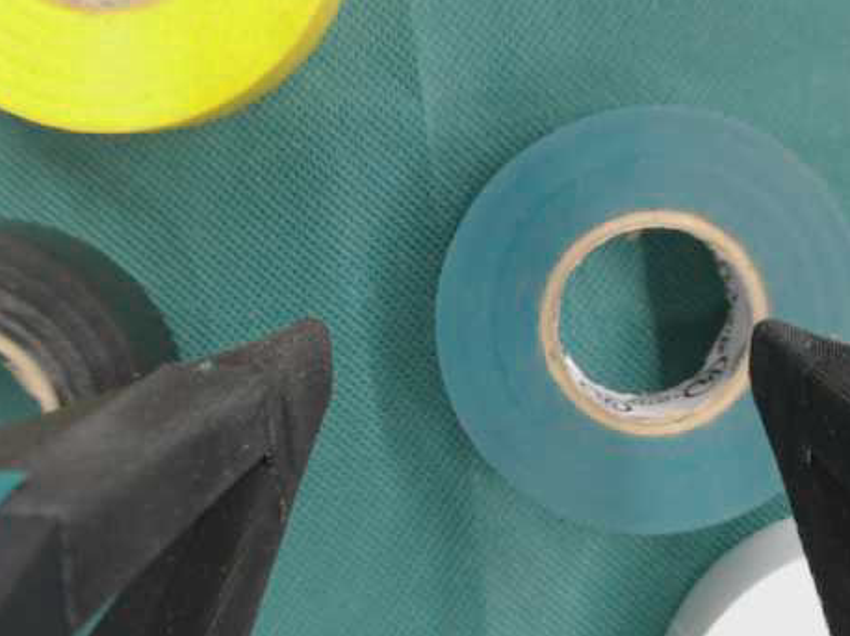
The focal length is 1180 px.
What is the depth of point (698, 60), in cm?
21.1
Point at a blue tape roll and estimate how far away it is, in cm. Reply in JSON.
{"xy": [643, 464], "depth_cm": 20.9}
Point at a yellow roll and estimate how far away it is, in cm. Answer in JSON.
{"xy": [177, 50], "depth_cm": 18.9}
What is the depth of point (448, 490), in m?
0.217
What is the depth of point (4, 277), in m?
0.193
